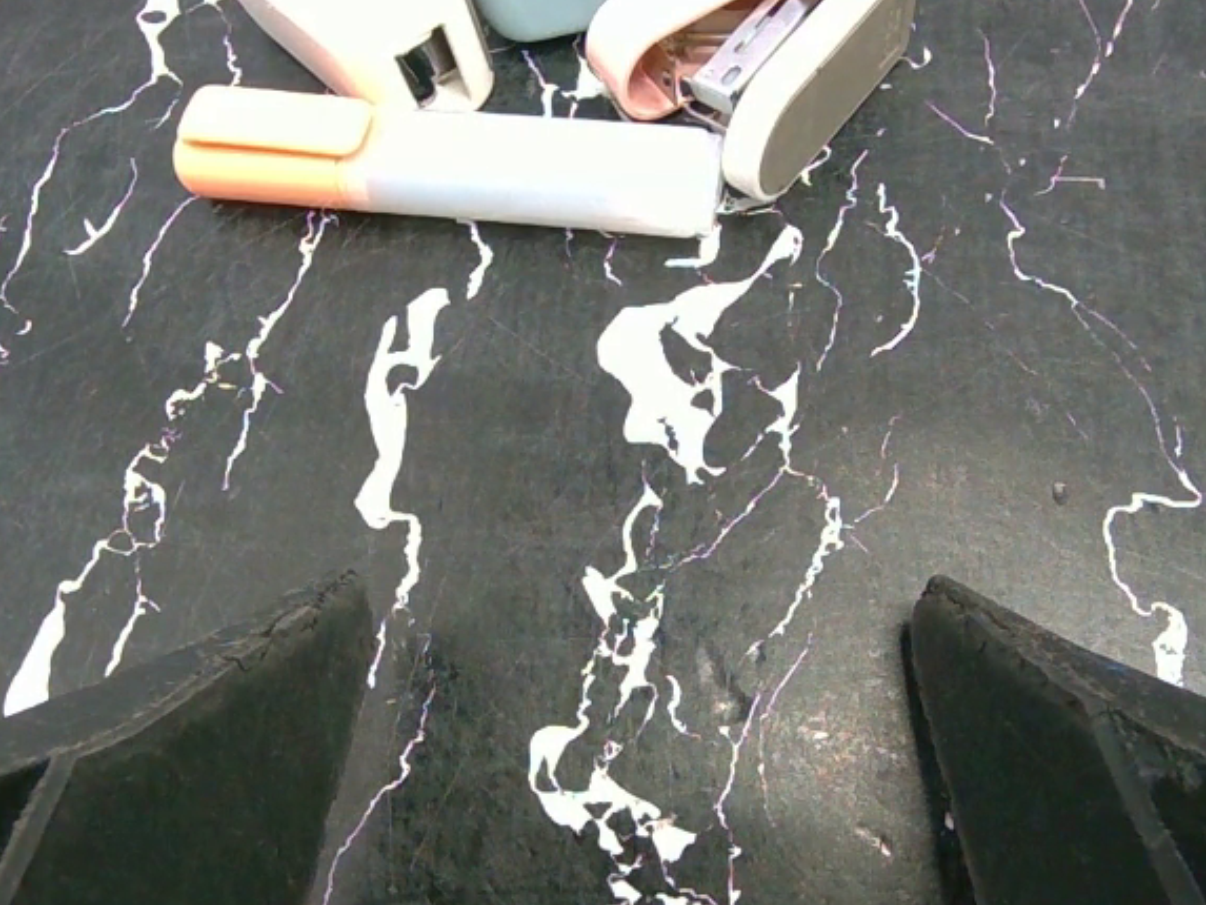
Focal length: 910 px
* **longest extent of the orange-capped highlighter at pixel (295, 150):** 11 centimetres
